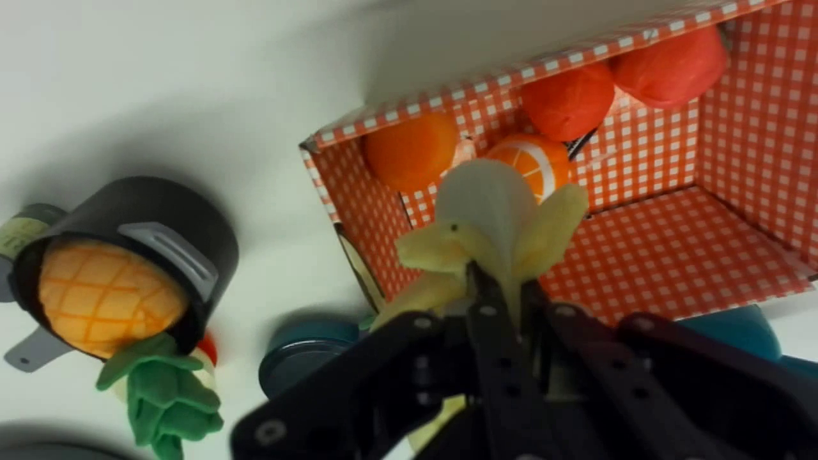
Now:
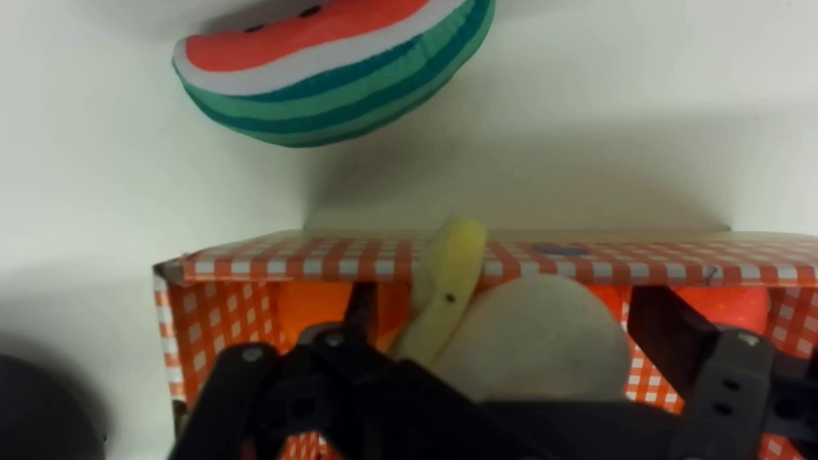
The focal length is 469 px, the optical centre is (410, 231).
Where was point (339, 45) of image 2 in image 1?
out of view
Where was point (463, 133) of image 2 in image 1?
out of view
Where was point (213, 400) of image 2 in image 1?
on the gripper
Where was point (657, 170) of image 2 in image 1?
out of view
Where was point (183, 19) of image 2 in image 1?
out of view
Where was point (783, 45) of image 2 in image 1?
out of view
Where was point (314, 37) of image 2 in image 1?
out of view
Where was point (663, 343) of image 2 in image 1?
on the gripper
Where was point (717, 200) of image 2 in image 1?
out of view
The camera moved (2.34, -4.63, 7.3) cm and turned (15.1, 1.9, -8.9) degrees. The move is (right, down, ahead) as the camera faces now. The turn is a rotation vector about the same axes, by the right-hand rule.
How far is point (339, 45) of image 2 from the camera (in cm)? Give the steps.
Match in image 1: out of view, so can't triangulate
Depth ~ 16.3 cm
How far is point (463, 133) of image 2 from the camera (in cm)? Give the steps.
Match in image 1: out of view, so can't triangulate
Depth ~ 22.4 cm
